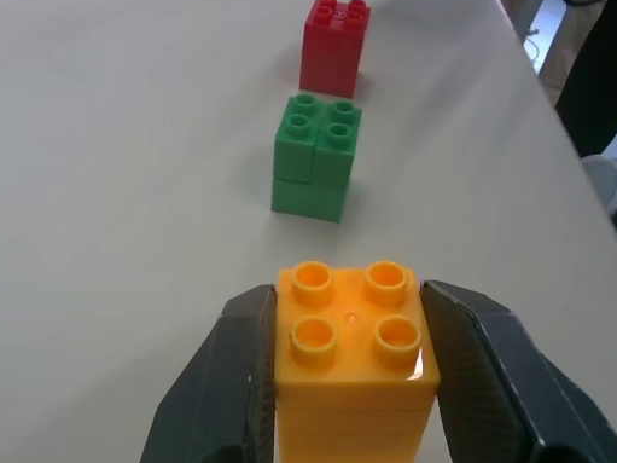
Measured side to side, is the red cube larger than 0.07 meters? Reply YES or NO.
NO.
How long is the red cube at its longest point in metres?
About 0.045 meters.
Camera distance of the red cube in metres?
It's roughly 0.231 meters from the lens.
